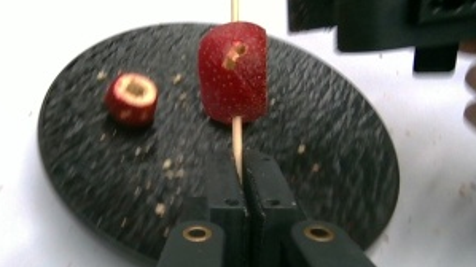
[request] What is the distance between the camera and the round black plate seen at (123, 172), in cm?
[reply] Around 18.0 cm
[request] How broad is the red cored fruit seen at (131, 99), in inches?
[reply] Around 1.2 in
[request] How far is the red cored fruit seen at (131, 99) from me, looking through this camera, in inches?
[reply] Around 7.6 in
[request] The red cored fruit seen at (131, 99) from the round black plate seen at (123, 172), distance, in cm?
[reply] Around 4.2 cm
